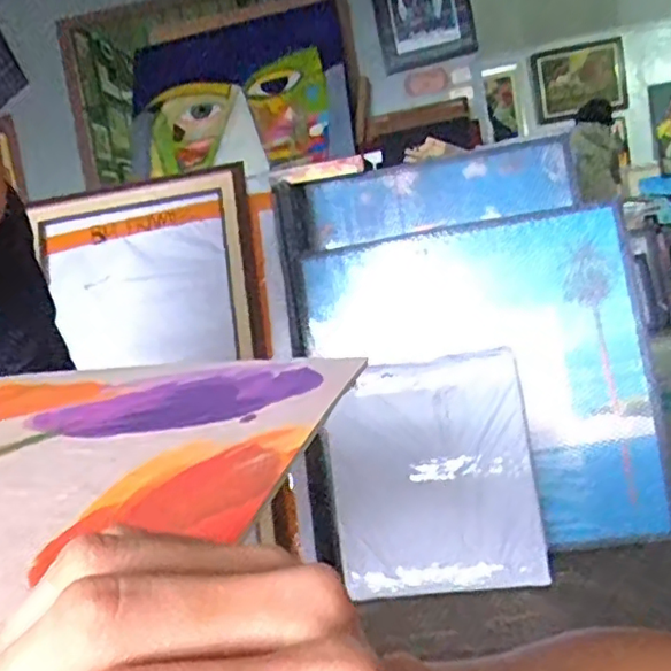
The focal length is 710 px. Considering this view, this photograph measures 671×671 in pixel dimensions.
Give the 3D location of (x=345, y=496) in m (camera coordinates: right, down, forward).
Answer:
(0.024, 0.390, 1.703)

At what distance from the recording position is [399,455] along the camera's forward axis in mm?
1668

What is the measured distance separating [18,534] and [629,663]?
0.791 feet

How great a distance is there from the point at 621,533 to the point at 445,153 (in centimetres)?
117.1

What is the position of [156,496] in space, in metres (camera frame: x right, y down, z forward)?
(-0.073, 0.066, 0.290)

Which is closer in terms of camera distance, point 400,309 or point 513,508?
point 513,508

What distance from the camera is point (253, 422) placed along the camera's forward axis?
15.67 inches

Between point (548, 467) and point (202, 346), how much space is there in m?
0.884

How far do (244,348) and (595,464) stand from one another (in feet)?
2.915

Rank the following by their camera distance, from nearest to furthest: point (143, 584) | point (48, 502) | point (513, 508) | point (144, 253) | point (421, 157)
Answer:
point (143, 584)
point (48, 502)
point (513, 508)
point (144, 253)
point (421, 157)

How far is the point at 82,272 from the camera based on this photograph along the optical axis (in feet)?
6.118

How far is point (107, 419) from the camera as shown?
1.377 ft

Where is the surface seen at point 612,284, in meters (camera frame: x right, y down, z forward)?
(0.701, -0.129, 1.782)

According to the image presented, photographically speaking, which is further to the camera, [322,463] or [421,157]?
[421,157]

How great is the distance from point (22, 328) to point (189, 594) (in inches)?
32.83

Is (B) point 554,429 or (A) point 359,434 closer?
(A) point 359,434

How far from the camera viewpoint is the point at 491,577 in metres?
1.614

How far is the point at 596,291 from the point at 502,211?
34.6 centimetres

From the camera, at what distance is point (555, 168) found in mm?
1886

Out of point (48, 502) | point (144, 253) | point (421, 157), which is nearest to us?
point (48, 502)

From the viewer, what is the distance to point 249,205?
1.837 m

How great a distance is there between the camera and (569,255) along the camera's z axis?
177.8 centimetres

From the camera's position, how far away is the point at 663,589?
1656 mm
